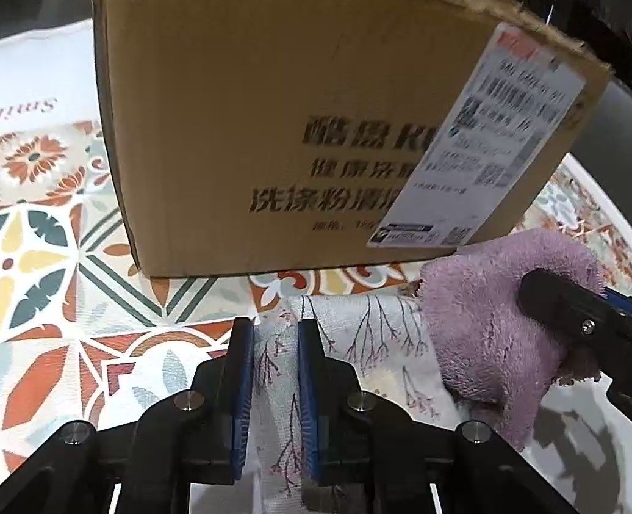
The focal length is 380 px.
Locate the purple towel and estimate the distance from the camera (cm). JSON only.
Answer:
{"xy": [493, 309], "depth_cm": 13.5}

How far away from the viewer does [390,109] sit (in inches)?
4.91

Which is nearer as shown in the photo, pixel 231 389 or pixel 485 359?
pixel 231 389

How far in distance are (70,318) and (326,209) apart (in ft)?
0.434

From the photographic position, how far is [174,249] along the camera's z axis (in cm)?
15.9

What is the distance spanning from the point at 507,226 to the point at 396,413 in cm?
18.7

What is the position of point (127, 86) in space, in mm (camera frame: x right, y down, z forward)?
(-54, -50, 91)

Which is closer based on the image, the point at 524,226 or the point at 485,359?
the point at 485,359

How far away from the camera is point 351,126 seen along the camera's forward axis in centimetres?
12.7

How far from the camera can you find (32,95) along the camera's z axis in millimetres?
254

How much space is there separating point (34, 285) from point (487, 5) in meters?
0.238

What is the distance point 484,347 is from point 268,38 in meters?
0.130

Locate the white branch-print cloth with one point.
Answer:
(377,339)

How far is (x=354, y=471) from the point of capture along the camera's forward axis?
0.219ft

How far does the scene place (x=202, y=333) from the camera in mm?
167

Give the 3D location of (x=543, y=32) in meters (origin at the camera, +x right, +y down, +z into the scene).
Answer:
(0.092, -0.085, 0.107)

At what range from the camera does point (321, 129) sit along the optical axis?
0.125 meters

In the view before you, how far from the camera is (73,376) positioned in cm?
13.5

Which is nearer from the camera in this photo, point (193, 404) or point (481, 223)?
point (193, 404)
